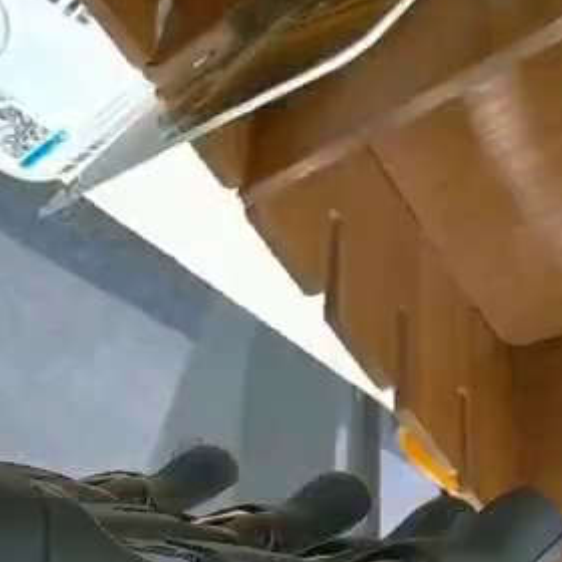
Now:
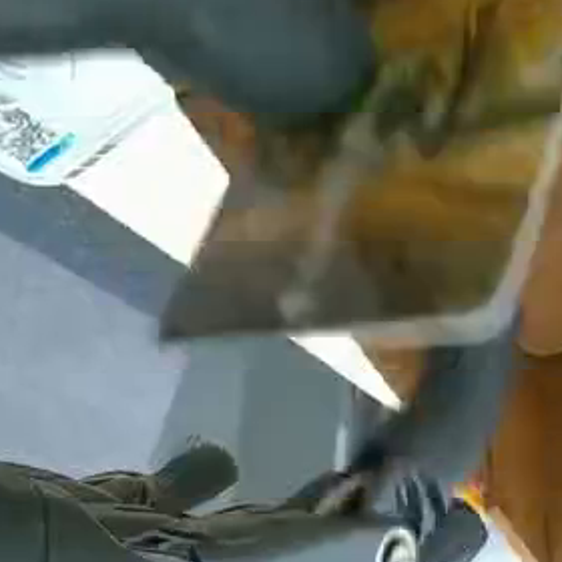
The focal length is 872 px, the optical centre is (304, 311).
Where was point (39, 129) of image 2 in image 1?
[31, 126]
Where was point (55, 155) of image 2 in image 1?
[47, 151]
